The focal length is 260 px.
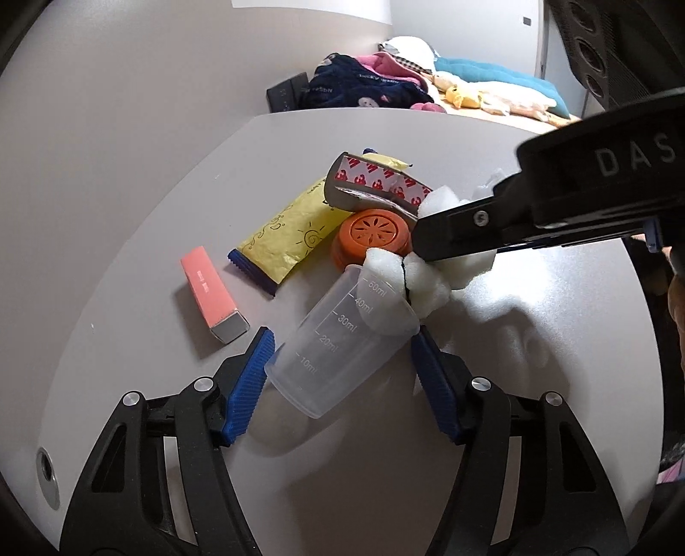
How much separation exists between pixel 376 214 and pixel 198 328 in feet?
0.406

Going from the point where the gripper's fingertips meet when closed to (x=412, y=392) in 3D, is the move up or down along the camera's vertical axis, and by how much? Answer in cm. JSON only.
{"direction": "down", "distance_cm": 2.0}

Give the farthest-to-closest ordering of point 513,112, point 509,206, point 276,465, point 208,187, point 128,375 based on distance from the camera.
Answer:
point 513,112
point 208,187
point 128,375
point 276,465
point 509,206

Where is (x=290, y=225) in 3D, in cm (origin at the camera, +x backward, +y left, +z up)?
(-16.1, 3.4, 2.9)

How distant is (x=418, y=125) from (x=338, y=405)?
0.319 metres

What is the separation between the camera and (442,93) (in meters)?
1.188

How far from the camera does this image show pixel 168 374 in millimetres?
122

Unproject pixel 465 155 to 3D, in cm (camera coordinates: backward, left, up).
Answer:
(-23.5, -12.5, 12.2)

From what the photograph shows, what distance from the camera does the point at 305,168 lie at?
238 mm

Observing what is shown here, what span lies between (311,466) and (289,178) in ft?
0.733

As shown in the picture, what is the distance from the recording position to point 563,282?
0.133 metres

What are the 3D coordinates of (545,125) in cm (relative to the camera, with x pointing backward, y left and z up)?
(-100.2, -113.6, 83.2)

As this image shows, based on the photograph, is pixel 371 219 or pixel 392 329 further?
pixel 371 219

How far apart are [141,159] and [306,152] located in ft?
0.623

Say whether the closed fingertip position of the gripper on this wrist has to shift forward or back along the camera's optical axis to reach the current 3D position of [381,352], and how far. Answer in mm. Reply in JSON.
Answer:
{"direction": "back", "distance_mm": 30}

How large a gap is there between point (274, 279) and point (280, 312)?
20mm

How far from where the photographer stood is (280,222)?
0.543ft

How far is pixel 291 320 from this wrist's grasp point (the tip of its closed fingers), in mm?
31

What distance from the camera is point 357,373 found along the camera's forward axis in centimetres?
10.0

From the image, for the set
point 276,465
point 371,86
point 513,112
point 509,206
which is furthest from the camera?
point 513,112

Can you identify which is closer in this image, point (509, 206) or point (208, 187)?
point (509, 206)

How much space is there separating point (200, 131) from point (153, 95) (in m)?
0.095

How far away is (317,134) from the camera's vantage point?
0.953 feet

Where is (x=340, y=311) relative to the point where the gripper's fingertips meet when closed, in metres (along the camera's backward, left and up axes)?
(0.033, 0.001, 0.020)

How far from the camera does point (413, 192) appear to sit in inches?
5.93

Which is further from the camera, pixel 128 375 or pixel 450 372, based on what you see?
pixel 128 375

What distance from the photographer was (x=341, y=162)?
0.138 meters
